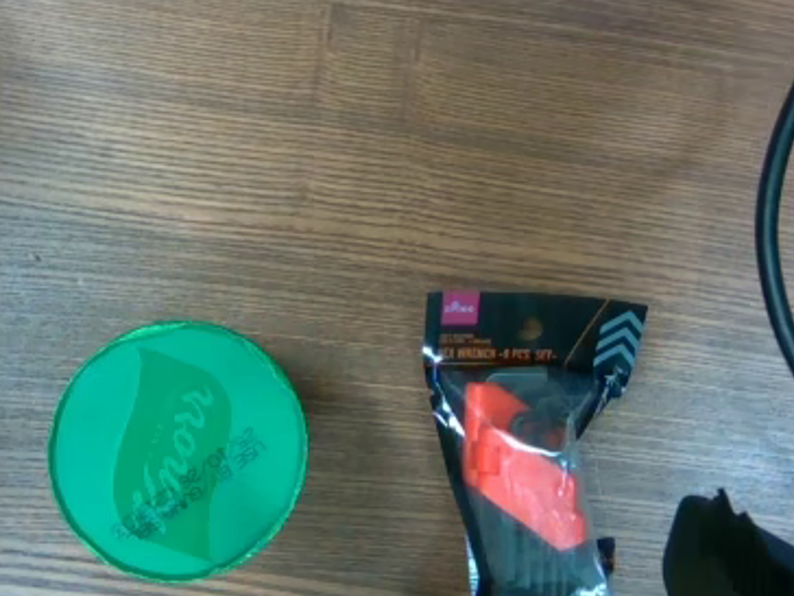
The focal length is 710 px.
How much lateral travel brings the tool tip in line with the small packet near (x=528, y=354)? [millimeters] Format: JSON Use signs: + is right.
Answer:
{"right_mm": 81}
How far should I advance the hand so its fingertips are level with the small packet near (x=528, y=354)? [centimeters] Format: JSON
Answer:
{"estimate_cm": 15.9}
